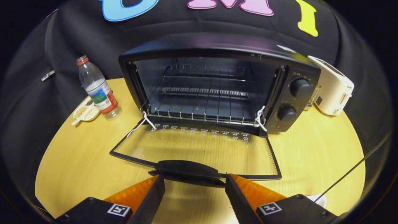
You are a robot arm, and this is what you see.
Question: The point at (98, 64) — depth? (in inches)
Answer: 21.7 inches.

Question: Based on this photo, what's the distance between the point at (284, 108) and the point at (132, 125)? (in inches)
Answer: 13.0 inches.

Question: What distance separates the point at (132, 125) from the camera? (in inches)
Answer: 11.6 inches.

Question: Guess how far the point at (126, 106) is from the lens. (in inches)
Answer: 13.5 inches.

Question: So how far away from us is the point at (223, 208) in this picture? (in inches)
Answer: 6.3 inches.

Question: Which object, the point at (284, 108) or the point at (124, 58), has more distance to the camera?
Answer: The point at (284, 108).

